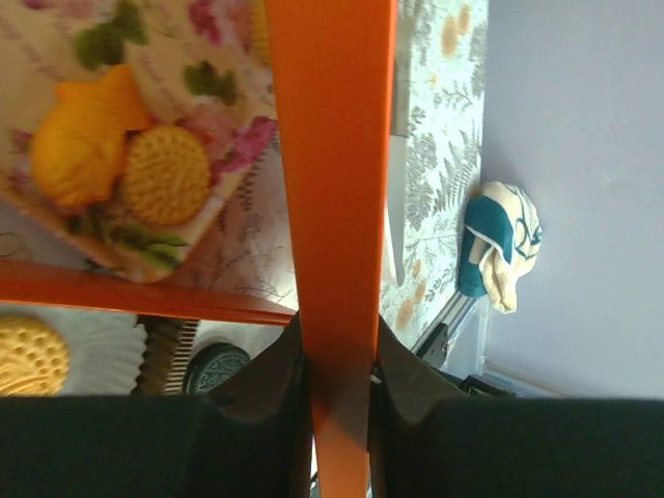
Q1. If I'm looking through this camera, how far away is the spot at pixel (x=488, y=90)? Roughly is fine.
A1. Around 63 cm.

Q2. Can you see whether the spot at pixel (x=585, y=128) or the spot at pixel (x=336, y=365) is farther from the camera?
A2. The spot at pixel (x=585, y=128) is the more distant one.

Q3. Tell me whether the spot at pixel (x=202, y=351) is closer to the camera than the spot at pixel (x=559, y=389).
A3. yes

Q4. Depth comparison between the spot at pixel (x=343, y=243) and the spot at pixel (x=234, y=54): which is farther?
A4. The spot at pixel (x=234, y=54) is farther.

